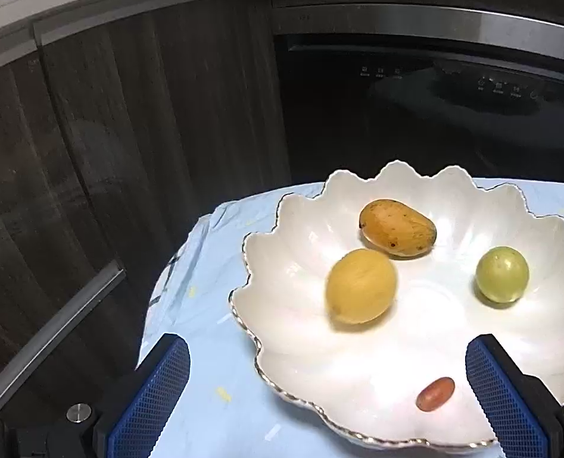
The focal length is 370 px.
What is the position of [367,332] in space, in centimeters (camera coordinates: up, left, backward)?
(-8.2, -6.6, -27.6)

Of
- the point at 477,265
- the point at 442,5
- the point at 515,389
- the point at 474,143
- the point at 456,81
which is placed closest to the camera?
the point at 515,389

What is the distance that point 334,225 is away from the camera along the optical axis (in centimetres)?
34.3

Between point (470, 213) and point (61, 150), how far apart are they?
463 mm

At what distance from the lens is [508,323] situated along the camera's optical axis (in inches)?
9.85

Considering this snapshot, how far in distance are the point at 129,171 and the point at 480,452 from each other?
0.506m

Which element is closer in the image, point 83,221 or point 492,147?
point 83,221

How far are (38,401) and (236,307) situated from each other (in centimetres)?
39.6

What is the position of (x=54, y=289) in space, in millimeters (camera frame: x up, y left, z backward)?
(-76, 300, -407)

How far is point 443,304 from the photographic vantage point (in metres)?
0.283

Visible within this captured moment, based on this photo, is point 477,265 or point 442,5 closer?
point 477,265

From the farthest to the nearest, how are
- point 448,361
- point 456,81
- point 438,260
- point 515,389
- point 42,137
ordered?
1. point 456,81
2. point 42,137
3. point 438,260
4. point 448,361
5. point 515,389

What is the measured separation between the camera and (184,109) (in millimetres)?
532

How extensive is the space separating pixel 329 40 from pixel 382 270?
1.468 feet

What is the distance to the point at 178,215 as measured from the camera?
1.903 feet

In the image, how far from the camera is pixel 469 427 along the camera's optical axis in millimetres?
183

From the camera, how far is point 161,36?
45.2cm

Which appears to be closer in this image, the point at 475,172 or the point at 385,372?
the point at 385,372

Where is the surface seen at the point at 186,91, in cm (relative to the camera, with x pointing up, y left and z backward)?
(21.0, 15.2, -52.5)

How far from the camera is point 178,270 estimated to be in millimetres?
357

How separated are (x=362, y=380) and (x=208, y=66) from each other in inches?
20.17

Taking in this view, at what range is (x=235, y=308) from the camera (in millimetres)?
235

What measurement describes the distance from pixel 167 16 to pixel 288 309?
0.440 metres
